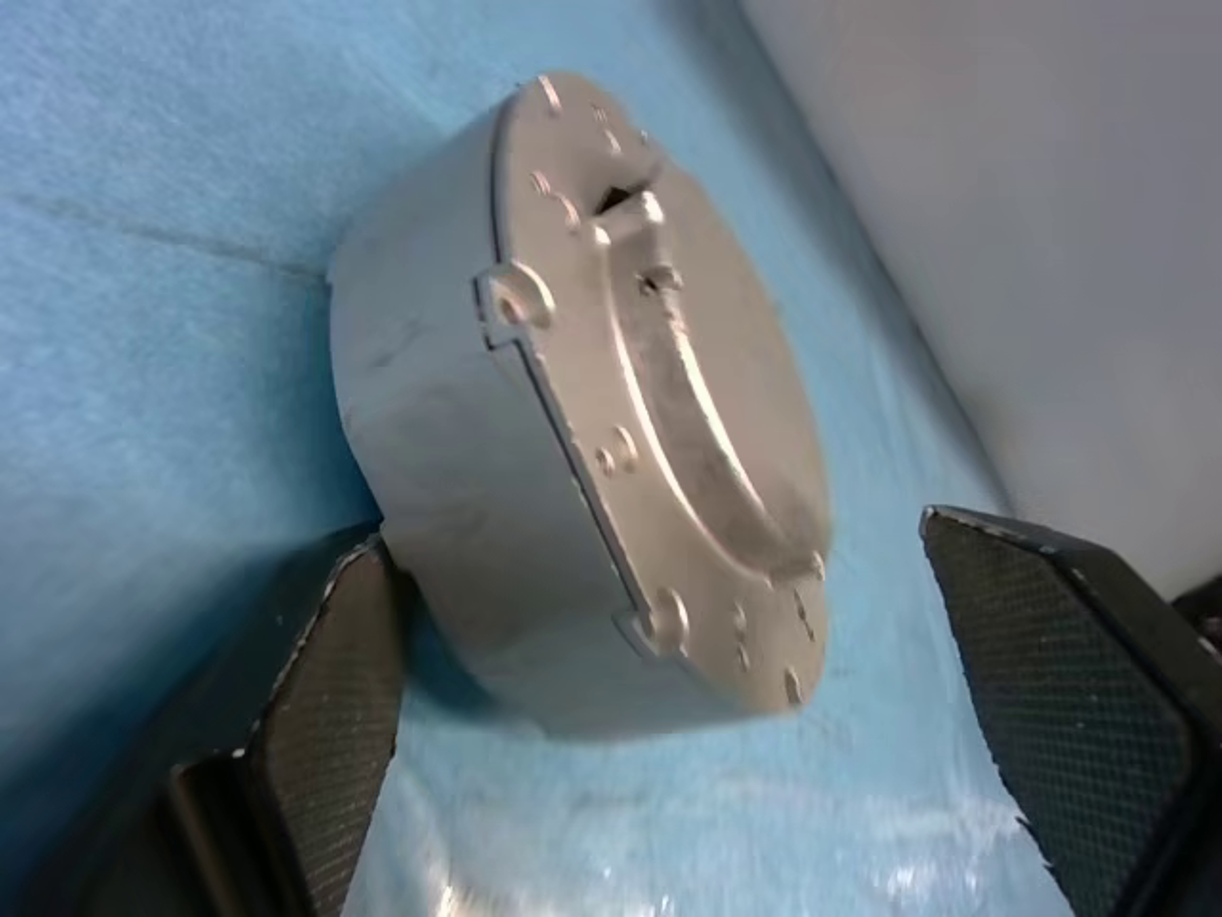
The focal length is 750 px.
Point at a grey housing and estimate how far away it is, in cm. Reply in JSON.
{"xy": [575, 409], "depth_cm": 7.8}
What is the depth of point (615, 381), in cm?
8.8
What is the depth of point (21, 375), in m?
0.08
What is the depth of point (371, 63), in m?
0.14
